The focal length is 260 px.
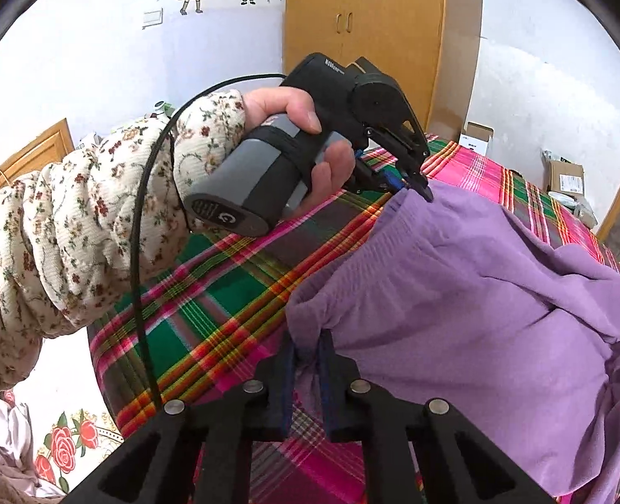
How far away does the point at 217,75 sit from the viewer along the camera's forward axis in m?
0.919

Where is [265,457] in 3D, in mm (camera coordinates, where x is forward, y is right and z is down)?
(108, -25, 115)

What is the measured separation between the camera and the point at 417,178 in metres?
0.226

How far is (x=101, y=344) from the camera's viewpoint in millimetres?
149

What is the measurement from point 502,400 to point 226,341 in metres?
0.193

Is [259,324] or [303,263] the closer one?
[259,324]

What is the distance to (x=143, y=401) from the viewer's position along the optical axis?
123 millimetres

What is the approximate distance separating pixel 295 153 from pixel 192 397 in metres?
0.156

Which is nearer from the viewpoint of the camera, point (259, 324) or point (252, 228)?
point (252, 228)

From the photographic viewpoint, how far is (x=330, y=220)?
26.1 centimetres

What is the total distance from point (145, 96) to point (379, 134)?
3.522ft

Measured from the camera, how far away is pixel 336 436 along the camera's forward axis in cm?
5.7

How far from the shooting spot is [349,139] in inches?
6.31

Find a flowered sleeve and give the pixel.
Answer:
(80, 235)

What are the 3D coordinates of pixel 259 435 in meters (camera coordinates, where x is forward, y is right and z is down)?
(0.057, -0.014, 0.050)

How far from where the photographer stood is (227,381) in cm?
14.2

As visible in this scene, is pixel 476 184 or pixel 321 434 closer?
pixel 321 434

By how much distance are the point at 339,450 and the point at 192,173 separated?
174mm
